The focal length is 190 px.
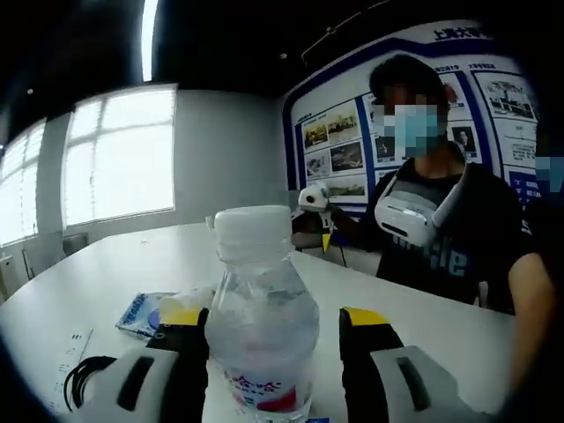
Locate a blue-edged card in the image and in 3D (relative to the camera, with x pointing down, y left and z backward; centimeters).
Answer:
(143, 310), at (14.7, 22.9, -22.8)

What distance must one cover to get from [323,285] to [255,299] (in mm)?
307

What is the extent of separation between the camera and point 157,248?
27.82 inches

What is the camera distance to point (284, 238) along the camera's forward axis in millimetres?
76

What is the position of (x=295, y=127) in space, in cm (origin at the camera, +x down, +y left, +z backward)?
(-132.9, -24.0, -232.6)

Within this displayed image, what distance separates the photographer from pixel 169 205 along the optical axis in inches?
75.66

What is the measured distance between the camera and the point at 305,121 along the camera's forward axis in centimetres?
215.8

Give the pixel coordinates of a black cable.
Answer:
[84, 377]

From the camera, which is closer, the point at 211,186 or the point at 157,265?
the point at 157,265

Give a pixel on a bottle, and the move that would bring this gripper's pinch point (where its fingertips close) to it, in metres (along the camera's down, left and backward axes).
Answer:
(263, 313), offset (-0.012, 0.004, 0.051)

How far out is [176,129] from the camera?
72.01 inches

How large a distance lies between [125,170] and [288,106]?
237.0 centimetres

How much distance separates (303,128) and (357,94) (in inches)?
35.51

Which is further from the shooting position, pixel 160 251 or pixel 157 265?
pixel 160 251

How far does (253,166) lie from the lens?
240.4 centimetres

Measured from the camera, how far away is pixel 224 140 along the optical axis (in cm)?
215.7

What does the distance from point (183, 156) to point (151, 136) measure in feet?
1.774

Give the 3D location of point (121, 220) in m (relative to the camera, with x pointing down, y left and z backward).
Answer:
(-0.032, 1.819, -1.586)

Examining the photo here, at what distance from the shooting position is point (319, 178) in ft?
7.077

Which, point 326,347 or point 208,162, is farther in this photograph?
point 208,162
